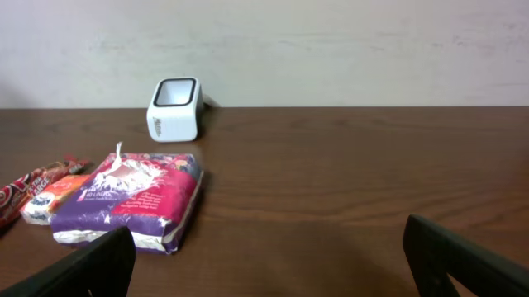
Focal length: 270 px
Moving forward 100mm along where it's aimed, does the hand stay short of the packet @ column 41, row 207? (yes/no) Yes
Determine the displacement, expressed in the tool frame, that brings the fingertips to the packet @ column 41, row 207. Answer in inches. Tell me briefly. Shift 10.3in to the left, 4.9in down and 7.2in forward.
